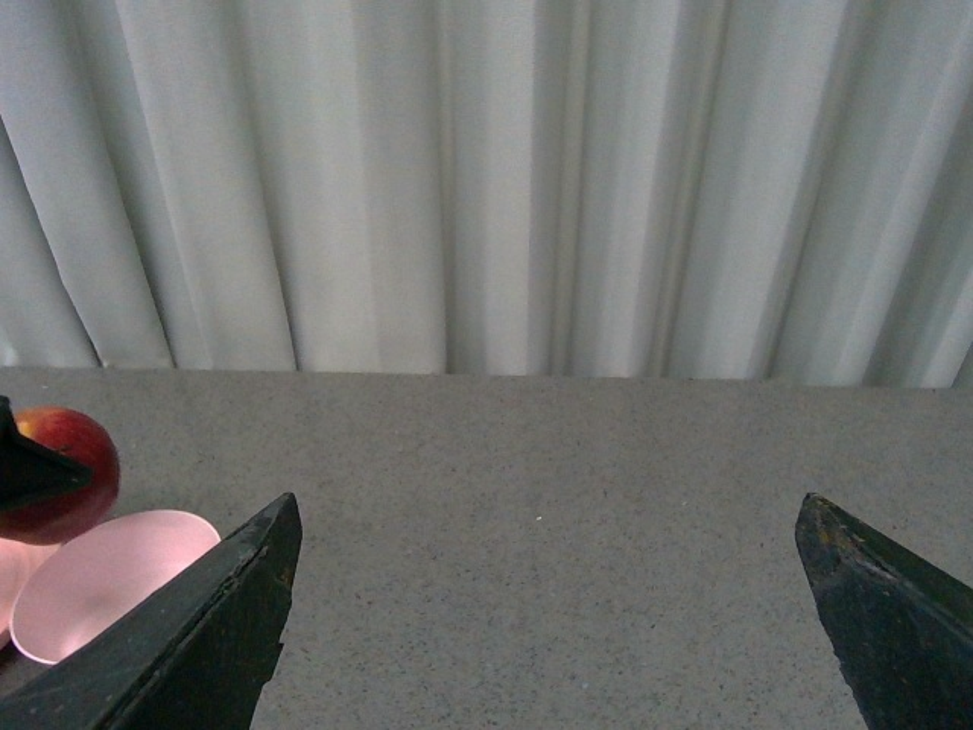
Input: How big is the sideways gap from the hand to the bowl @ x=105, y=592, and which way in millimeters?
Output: left by 274
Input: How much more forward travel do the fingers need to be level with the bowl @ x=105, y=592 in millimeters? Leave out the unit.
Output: 207
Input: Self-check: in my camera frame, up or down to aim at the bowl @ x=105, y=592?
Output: down
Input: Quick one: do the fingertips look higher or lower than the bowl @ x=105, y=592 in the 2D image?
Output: higher
